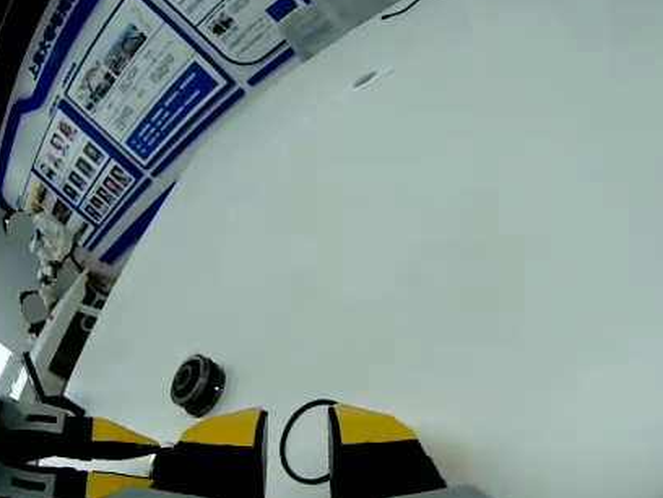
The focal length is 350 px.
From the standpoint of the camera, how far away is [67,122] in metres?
2.187

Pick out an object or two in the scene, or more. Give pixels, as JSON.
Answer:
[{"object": "ring", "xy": [288, 445]}]

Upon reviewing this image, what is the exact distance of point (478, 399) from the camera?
0.379 ft

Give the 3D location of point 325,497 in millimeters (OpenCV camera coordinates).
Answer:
(0, 108, 123)

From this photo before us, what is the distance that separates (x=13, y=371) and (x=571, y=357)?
14.308ft

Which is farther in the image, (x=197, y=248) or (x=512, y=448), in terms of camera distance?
(x=197, y=248)

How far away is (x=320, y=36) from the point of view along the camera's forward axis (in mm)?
919

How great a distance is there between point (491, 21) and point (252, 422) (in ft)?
1.524

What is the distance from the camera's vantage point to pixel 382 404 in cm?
14.1

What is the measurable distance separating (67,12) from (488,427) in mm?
3003

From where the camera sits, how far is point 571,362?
9.9cm

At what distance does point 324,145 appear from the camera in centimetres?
38.4

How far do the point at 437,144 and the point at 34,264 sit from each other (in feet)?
14.810

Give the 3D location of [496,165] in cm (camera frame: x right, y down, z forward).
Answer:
(10.1, -5.0, 18.8)

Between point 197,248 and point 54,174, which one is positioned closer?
point 197,248

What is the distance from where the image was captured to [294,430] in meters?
0.159

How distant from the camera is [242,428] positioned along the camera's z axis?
3.15 inches

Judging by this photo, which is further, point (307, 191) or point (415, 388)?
point (307, 191)
